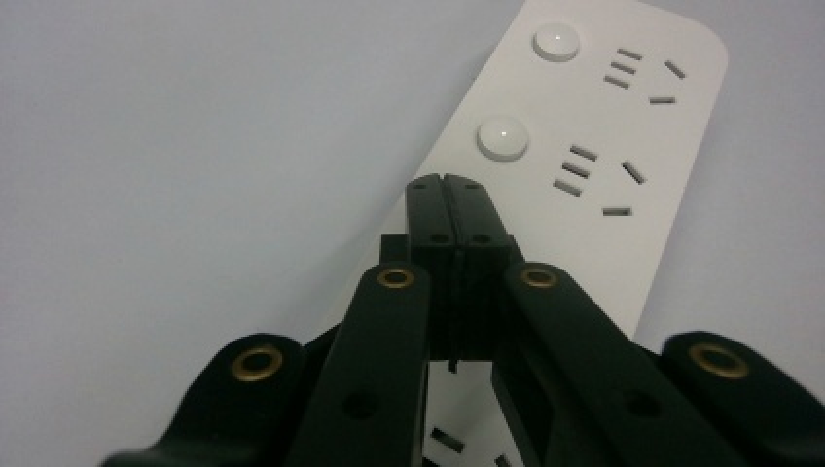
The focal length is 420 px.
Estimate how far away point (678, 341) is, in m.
0.063
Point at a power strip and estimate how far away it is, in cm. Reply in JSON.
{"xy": [574, 131], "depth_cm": 12.1}
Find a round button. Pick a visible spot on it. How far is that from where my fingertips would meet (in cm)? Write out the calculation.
Where the fingertips would meet: pixel (450, 257), depth ~ 11.2 cm
Round button: pixel (553, 39), depth ~ 13.2 cm
Ahead = object depth - fingertip depth = 13.2 - 11.2 = 2.0 cm
Right of the fingertips ~ 3.4 cm
Down from the fingertips ~ -6.8 cm
Straight-line distance = sqrt(ahead**2 + right**2 + down**2) = sqrt(2.0**2 + 3.4**2 + (-6.8)**2) = 7.9 cm
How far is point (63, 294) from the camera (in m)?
0.138
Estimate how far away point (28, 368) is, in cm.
12.8
